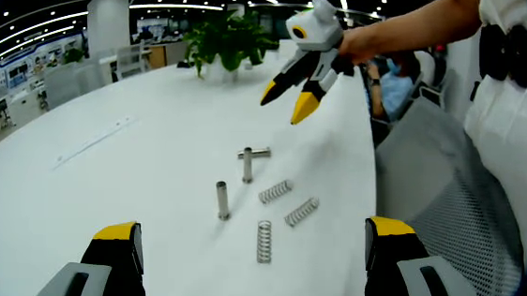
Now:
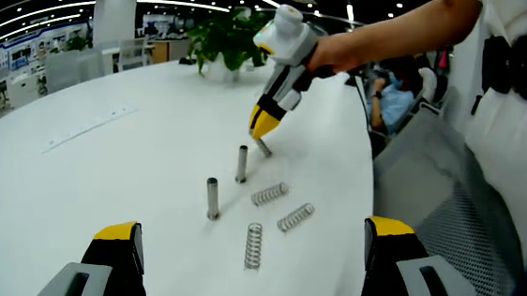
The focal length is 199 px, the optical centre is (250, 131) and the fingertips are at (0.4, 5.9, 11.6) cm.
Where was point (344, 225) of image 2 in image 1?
[349, 216]
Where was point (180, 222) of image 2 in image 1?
[192, 225]
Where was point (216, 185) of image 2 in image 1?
[225, 188]
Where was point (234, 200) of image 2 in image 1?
[243, 200]
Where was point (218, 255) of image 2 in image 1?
[230, 253]
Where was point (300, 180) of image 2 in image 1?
[305, 175]
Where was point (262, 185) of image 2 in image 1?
[268, 184]
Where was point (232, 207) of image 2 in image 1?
[241, 207]
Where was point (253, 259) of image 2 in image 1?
[265, 254]
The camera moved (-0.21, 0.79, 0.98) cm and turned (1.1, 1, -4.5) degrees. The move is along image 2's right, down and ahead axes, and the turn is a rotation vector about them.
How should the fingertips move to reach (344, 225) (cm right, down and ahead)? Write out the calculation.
In image 1: (349, 216)
Lens distortion: too large to triangulate
Depth by eye ≈ 22.6 cm
Right of the camera ≈ 12.8 cm
Down from the camera ≈ 12.7 cm
Offset = (right, down, depth) − fingertips = (12.8, 12.7, 22.6) − (0.4, 5.9, 11.6) = (12.4, 6.8, 11.0) cm
Between the fingers? no
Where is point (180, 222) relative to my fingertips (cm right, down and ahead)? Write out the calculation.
In image 1: (192, 225)
Lens distortion: too large to triangulate
Depth by eye ≈ 21.3 cm
Right of the camera ≈ -8.4 cm
Down from the camera ≈ 11.0 cm
Offset = (right, down, depth) − fingertips = (-8.4, 11.0, 21.3) − (0.4, 5.9, 11.6) = (-8.8, 5.1, 9.7) cm
Between the fingers? no
